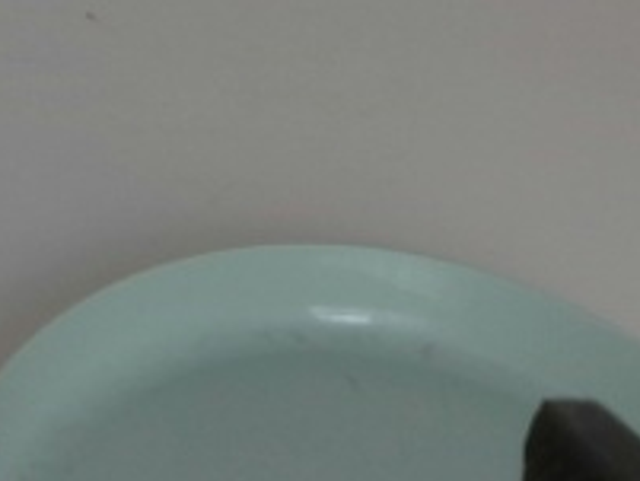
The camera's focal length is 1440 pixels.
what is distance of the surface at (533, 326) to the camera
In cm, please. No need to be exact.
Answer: 34
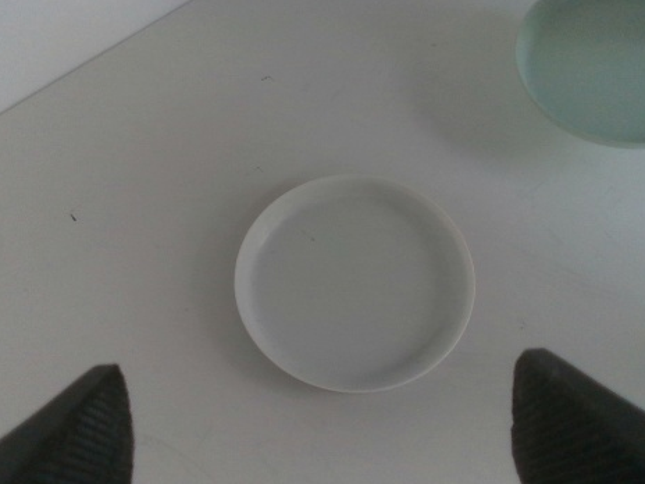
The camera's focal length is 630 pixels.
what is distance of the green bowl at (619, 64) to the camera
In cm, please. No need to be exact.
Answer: 54
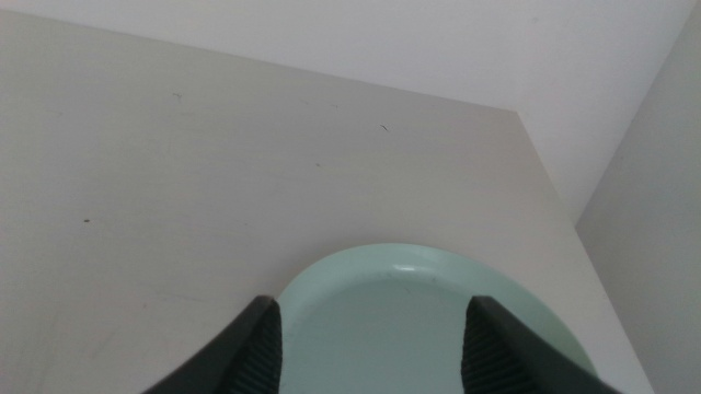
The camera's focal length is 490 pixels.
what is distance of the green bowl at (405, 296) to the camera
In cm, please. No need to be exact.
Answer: 32
